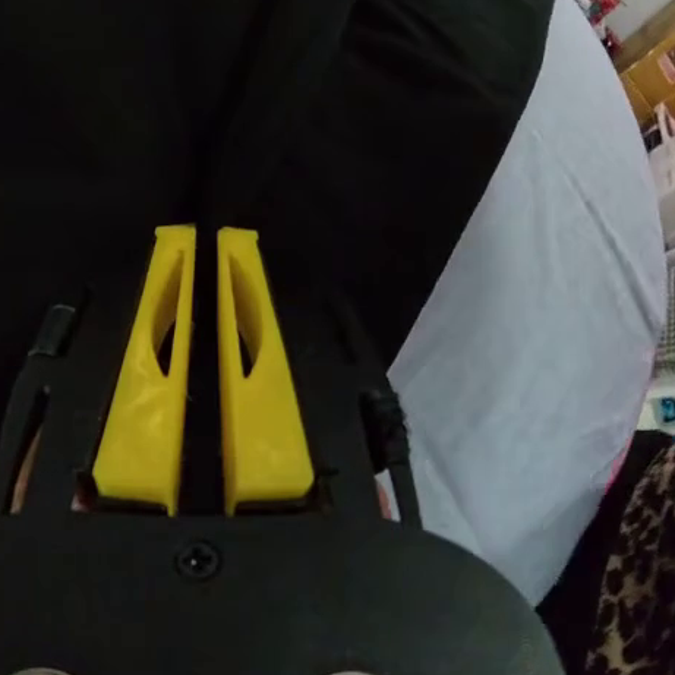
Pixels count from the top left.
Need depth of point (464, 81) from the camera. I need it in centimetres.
27.0 centimetres
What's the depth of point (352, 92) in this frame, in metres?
0.220 metres
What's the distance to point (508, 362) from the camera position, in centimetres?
27.5 centimetres
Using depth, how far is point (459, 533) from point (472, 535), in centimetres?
1.3 centimetres
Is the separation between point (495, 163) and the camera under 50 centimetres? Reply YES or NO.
YES
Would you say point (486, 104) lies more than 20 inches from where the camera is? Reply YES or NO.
NO
